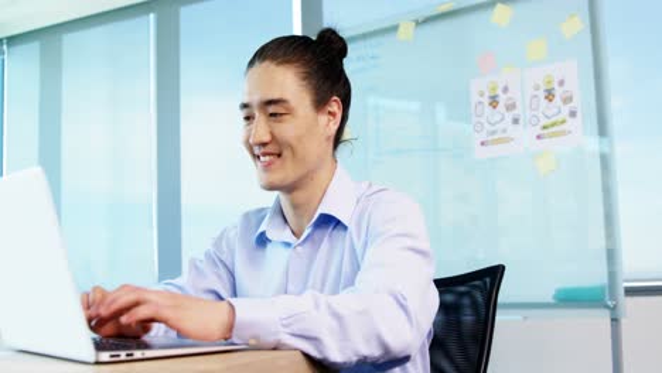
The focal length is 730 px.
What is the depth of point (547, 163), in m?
2.47
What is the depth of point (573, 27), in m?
2.43
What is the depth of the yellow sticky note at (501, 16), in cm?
261.1
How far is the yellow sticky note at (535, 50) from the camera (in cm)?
250.8
